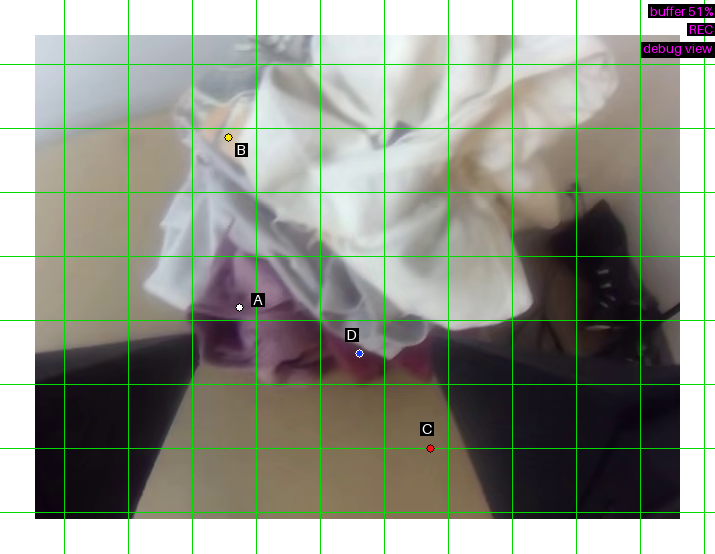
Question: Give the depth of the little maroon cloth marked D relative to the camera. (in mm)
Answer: Approximately 225 millimeters.

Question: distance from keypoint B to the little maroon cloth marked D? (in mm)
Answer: About 155 millimeters.

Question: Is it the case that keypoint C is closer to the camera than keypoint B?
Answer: No.

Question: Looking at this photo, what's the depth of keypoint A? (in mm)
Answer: Keypoint A sits about 232 millimeters away.

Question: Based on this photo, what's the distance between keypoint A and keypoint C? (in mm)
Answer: Around 174 millimeters.

